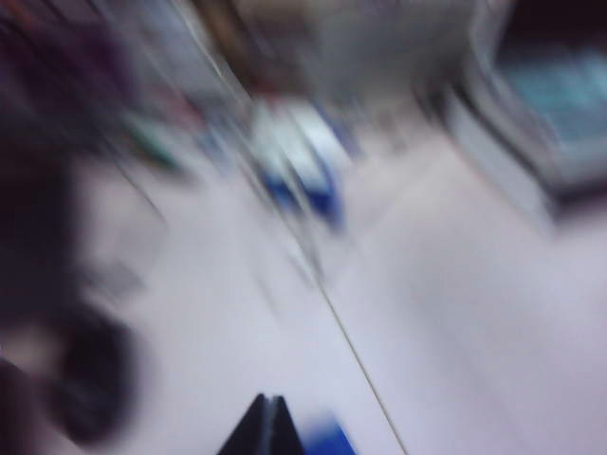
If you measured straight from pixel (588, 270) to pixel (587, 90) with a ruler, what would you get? 25.9 cm
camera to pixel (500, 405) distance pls 40.3 cm
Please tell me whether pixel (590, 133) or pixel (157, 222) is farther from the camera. pixel (590, 133)
